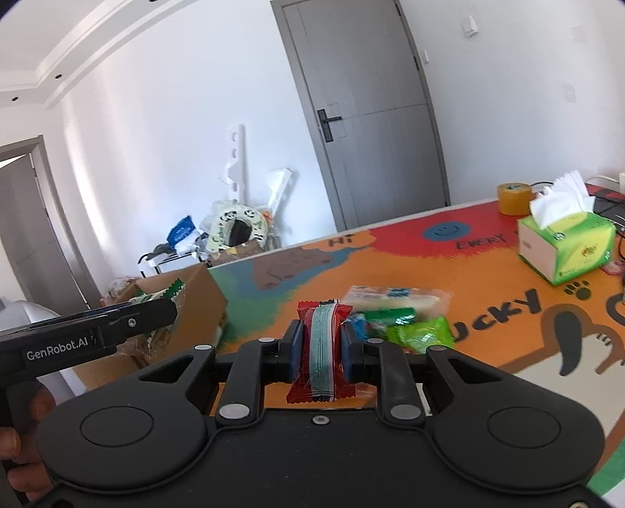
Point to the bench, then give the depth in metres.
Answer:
[449, 273], 0.390 metres

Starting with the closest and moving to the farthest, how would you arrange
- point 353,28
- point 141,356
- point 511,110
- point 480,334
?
point 141,356, point 480,334, point 511,110, point 353,28

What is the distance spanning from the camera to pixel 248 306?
47.1 centimetres

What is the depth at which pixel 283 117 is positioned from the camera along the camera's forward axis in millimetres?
1810

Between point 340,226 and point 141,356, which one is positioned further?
point 340,226

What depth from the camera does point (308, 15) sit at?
1496mm

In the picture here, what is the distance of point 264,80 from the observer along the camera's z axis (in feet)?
5.581

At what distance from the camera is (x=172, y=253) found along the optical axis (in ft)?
6.919

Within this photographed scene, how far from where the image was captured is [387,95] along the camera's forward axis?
5.670ft

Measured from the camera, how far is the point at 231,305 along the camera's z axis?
489mm

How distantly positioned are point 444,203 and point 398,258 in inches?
70.32

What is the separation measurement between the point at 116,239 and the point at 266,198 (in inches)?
60.18

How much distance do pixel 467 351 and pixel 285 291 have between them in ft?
1.017

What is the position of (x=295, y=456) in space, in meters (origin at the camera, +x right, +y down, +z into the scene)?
(-0.005, 0.036, 0.045)

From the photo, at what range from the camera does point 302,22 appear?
152.1 centimetres

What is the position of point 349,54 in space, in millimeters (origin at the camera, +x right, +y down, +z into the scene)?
(194, -1370, 1620)

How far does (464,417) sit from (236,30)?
7.538 ft

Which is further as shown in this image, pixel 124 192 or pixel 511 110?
pixel 124 192
